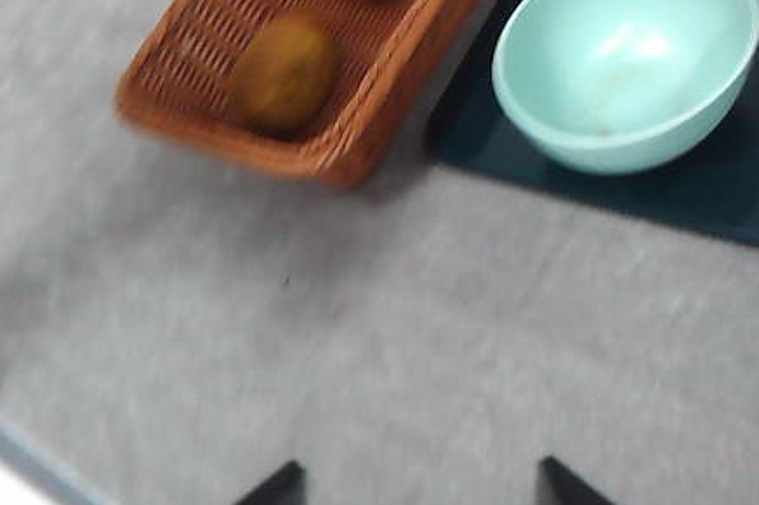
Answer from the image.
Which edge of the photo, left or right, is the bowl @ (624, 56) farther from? left
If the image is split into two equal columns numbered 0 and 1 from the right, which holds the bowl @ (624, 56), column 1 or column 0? column 0
